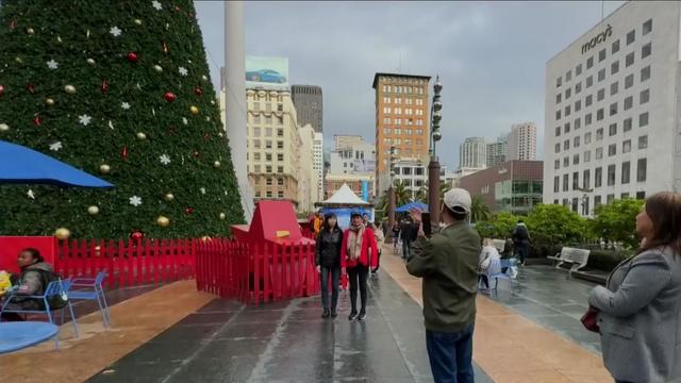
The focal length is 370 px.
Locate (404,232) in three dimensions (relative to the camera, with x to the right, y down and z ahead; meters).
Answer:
(2.55, 1.62, 14.84)

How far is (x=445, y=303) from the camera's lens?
2.67 m

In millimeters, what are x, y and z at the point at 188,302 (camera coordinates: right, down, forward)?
(-2899, 2126, 7164)

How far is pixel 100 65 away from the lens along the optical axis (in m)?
9.02

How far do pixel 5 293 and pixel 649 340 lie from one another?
21.4 ft

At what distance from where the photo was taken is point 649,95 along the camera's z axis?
48.2 m

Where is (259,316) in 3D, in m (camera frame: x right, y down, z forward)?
(-1.35, 2.07, 6.21)

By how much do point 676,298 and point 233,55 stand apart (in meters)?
15.7

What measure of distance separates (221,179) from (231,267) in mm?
4001

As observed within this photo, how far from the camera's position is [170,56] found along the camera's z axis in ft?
32.2

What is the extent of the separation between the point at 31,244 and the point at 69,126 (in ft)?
9.93

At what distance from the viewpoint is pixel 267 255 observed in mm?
7082

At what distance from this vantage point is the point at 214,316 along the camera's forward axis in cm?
624

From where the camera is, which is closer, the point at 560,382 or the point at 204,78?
the point at 560,382

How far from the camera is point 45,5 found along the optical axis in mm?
8727

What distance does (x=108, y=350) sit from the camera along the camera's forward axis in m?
4.73

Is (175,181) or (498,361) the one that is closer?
(498,361)

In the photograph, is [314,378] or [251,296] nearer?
[314,378]

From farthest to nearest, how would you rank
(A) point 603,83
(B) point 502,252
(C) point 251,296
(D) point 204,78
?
(A) point 603,83 > (B) point 502,252 > (D) point 204,78 > (C) point 251,296

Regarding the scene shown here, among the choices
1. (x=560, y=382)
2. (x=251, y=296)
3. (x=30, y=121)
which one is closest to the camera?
(x=560, y=382)

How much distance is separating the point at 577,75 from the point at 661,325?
76.2 meters

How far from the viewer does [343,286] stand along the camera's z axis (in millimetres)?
8477

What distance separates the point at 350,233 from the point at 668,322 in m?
4.33
